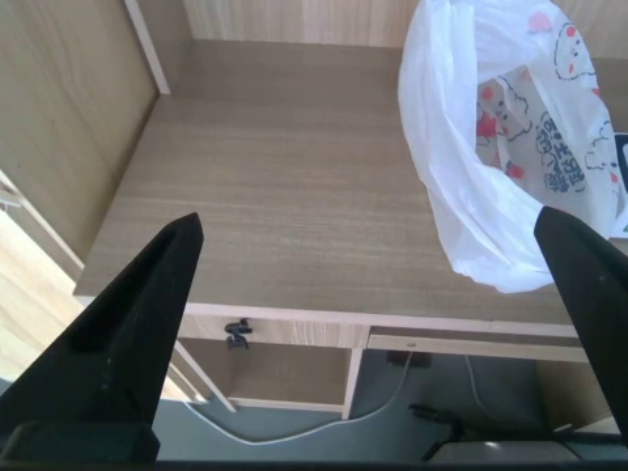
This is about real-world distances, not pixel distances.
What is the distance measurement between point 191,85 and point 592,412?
92.4 centimetres

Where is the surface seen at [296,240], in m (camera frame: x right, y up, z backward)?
(-0.021, -0.006, -0.469)

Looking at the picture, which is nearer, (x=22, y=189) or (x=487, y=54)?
(x=22, y=189)

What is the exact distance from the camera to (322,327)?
492 millimetres

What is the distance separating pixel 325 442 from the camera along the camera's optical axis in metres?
0.96

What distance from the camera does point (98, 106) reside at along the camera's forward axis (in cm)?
49.1

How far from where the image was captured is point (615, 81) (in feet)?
2.08

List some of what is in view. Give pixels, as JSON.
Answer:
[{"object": "bag", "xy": [483, 144]}]

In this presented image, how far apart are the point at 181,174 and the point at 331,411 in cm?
70.2

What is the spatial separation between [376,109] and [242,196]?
0.742 feet

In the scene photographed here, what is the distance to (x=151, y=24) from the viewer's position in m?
0.54

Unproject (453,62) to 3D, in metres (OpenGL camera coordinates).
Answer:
(0.122, 0.154, -0.388)

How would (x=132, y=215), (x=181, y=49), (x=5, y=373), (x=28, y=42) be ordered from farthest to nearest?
(x=5, y=373) > (x=181, y=49) > (x=132, y=215) > (x=28, y=42)

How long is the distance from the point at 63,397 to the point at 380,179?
1.548 ft

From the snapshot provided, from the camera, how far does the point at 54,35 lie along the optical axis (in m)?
0.41

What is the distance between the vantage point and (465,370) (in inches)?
41.41

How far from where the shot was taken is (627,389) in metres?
0.09

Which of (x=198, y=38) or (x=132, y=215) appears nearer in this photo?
(x=132, y=215)
